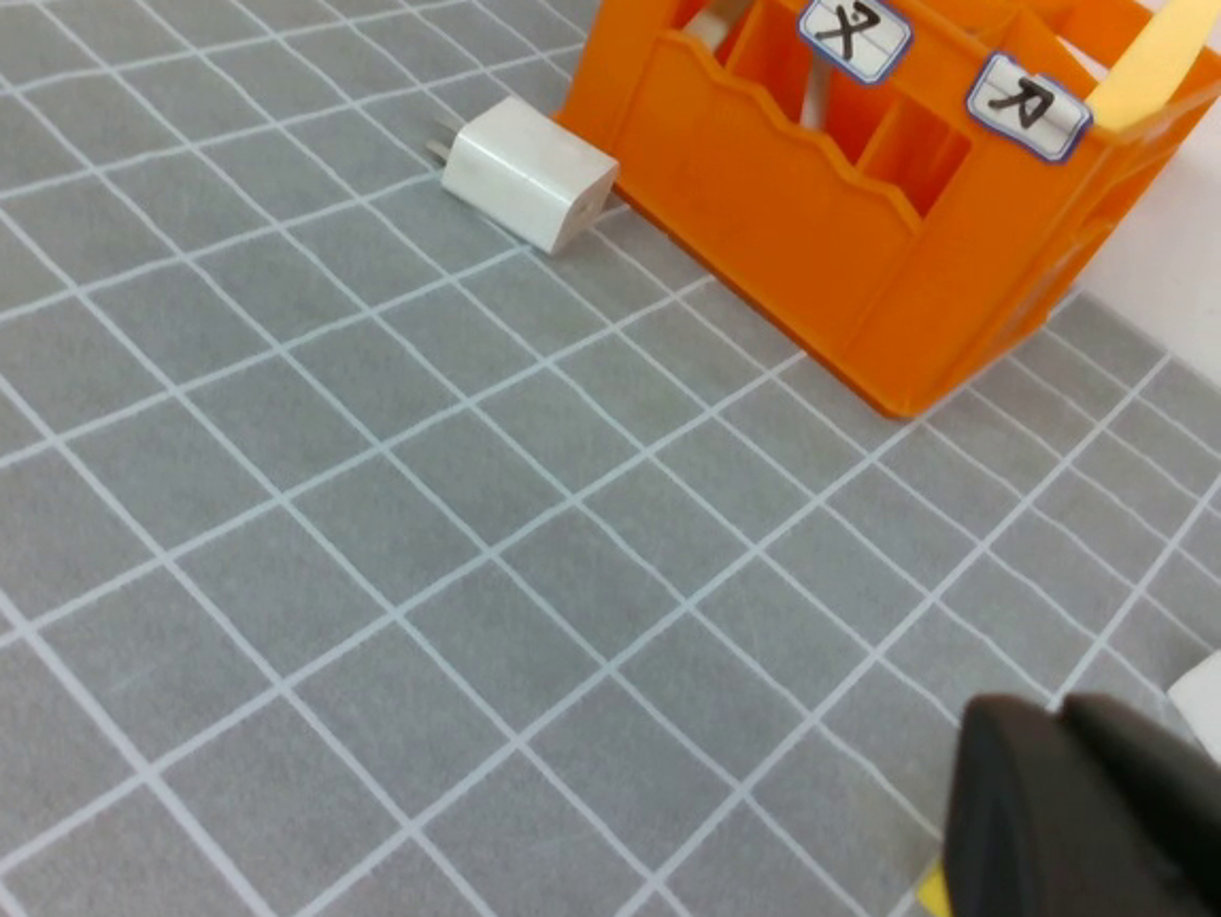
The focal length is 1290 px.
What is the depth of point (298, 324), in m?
0.41
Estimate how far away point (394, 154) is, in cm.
49.5
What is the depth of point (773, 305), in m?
0.50
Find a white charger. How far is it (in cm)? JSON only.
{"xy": [526, 171], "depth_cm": 47.3}
